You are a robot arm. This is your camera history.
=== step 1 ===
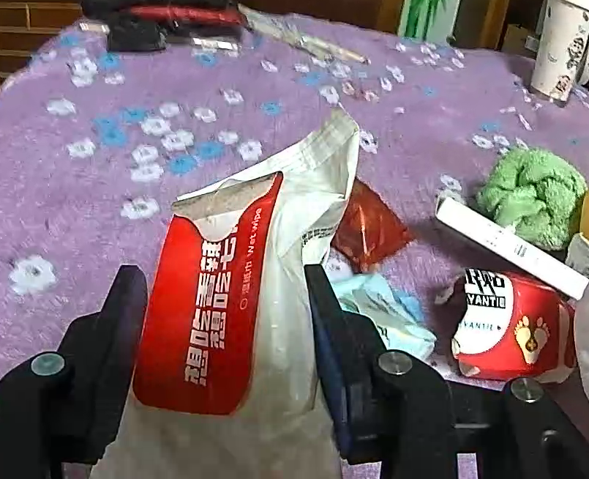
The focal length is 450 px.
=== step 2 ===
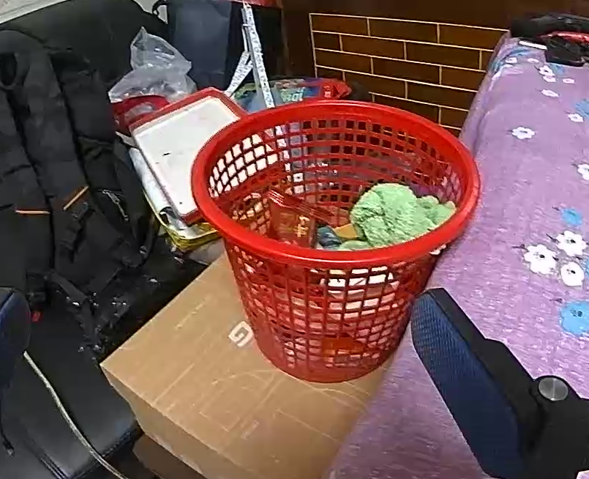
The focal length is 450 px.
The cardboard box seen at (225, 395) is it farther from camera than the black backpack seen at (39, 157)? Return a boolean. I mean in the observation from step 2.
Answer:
False
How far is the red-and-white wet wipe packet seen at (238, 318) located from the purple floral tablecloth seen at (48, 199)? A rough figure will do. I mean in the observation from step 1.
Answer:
Best guess: 20 cm.
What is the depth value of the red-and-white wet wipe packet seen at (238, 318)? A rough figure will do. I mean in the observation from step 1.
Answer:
About 10 cm.
